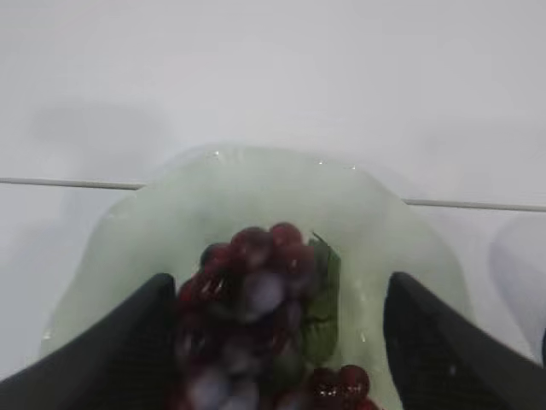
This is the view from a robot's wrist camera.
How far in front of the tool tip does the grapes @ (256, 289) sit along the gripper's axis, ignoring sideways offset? approx. 5.1 centimeters
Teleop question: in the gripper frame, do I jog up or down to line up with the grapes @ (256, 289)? down
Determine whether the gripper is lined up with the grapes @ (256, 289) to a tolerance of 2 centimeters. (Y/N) N
